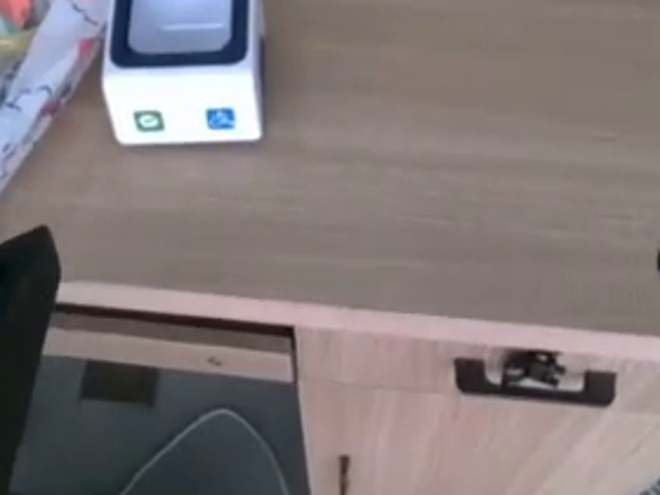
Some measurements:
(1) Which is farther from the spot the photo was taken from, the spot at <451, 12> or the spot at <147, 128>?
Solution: The spot at <451, 12>
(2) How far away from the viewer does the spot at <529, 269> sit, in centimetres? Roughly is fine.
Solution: 47cm
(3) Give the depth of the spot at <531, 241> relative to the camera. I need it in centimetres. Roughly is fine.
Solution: 48cm
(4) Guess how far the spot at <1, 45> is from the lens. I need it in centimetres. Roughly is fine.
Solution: 56cm
